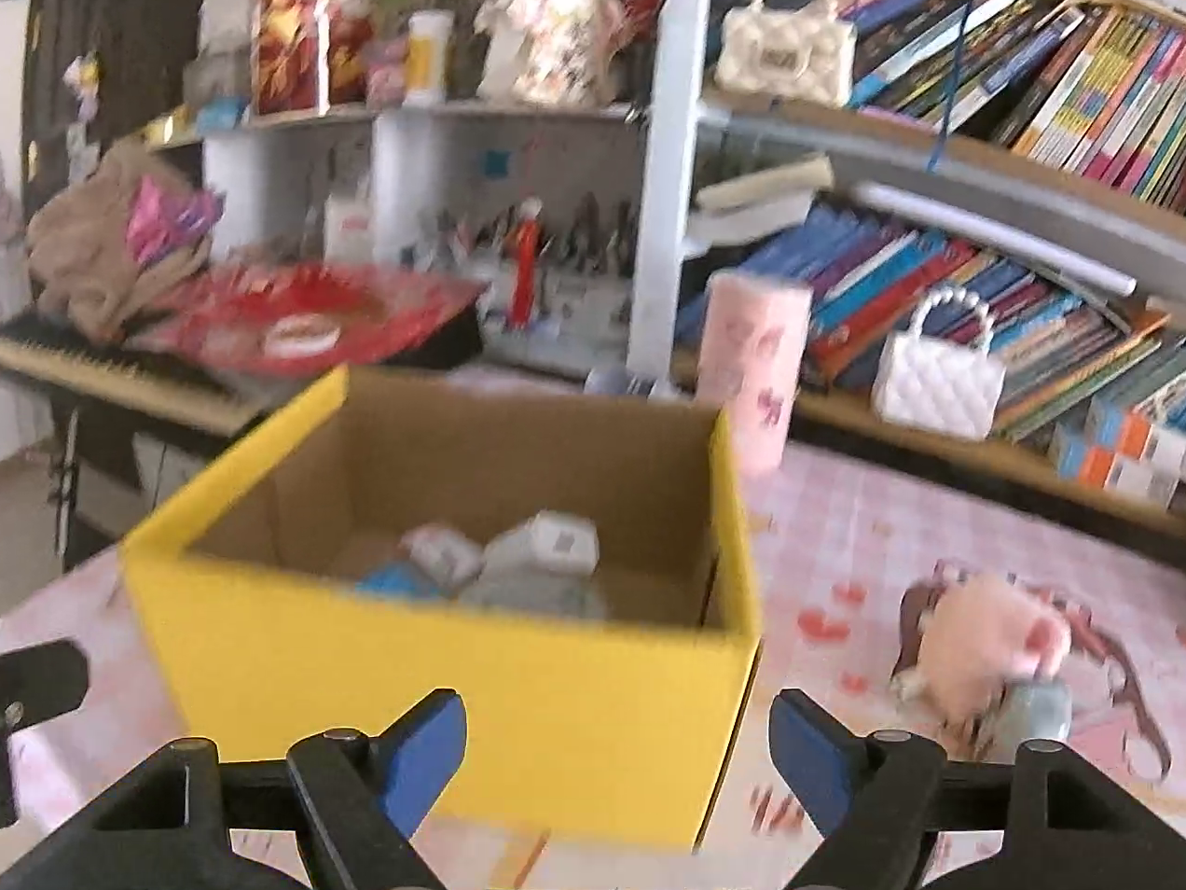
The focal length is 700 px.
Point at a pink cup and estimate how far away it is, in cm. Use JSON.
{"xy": [751, 366], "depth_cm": 53.9}
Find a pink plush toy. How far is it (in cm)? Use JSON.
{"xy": [985, 655], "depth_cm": 31.9}
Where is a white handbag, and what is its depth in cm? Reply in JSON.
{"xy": [938, 384], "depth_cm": 60.2}
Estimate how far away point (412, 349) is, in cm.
66.3
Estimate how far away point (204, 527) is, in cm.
27.0
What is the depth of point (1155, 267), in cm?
57.8
